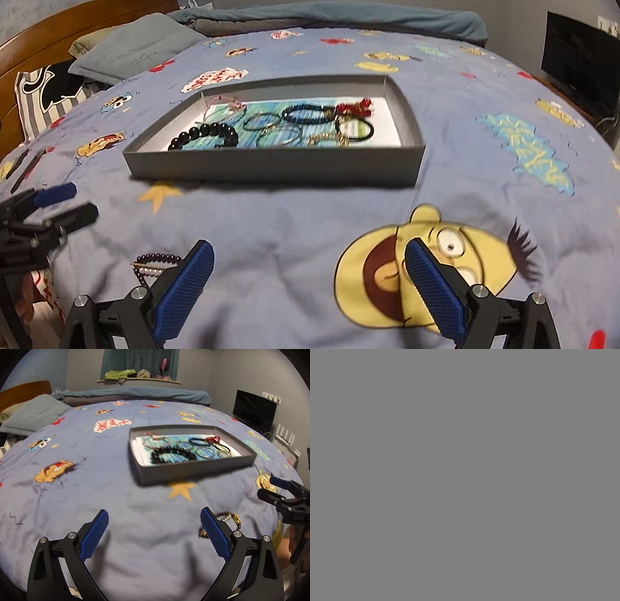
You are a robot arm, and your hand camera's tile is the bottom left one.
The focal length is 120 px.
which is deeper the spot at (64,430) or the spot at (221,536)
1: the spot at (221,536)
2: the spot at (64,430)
2
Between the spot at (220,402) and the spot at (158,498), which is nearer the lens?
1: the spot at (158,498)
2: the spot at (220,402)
1
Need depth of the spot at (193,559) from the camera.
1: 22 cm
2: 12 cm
2
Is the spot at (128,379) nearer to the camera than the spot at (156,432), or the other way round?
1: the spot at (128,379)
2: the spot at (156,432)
2
